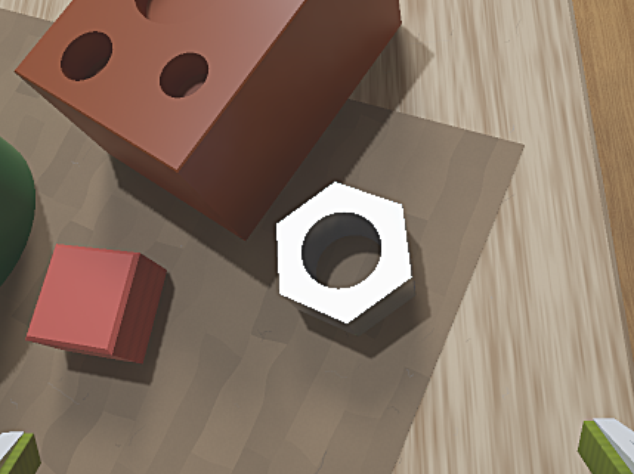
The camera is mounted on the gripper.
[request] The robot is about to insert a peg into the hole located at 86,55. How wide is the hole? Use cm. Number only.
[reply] 1.8
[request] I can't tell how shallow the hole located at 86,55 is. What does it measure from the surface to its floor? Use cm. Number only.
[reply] 1.2
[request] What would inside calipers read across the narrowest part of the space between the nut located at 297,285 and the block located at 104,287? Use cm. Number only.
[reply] 4.7
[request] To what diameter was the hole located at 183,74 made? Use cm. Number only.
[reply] 1.5
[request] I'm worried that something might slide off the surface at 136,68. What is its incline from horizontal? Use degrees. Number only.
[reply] 0
